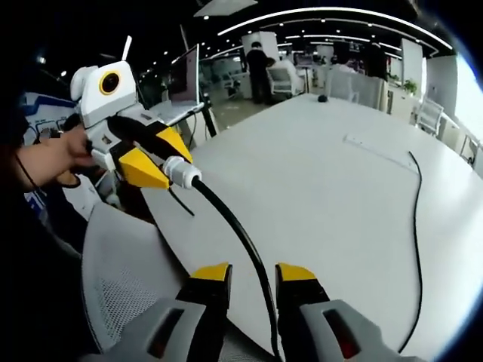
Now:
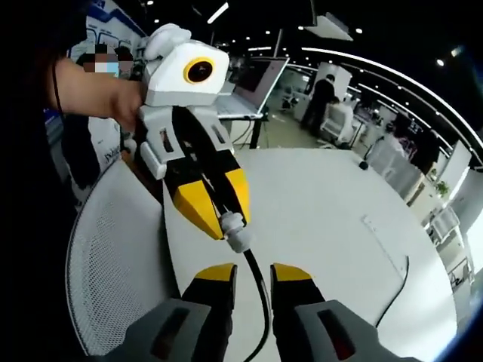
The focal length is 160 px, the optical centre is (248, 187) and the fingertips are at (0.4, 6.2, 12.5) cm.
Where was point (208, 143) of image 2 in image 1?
[138, 124]
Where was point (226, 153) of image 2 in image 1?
[155, 123]
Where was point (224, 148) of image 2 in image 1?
[152, 122]
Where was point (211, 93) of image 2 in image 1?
[129, 93]
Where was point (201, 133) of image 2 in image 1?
[131, 122]
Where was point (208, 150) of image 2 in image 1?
[140, 131]
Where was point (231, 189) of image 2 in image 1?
[165, 143]
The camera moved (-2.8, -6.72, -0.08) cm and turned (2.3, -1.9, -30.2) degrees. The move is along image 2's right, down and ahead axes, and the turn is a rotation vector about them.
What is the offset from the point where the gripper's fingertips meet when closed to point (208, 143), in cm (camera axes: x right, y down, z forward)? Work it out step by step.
In image 1: (138, 124)
Lens distortion: too large to triangulate
Depth: about 14.3 cm
Right of the camera: about -3.7 cm
Down from the camera: about -4.1 cm
From the fingertips = (right, down, depth) - fingertips = (-3.7, -4.1, 14.3) - (0.4, 6.2, 12.5) = (-4.1, -10.3, 1.8) cm
Would closing now pinch that exact spot? no
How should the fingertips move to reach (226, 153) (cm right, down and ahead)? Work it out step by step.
In image 1: (155, 123)
Lens distortion: too large to triangulate
Depth: about 14.3 cm
Right of the camera = (x - centre x) * depth / focal length = (226 - 248) * 14.3 / 160 = -2.0 cm
Down from the camera = (y - centre y) * depth / focal length = (153 - 187) * 14.3 / 160 = -3.0 cm
From the fingertips = (right, down, depth) - fingertips = (-2.0, -3.0, 14.3) - (0.4, 6.2, 12.5) = (-2.4, -9.2, 1.8) cm
Would closing now pinch that exact spot? no
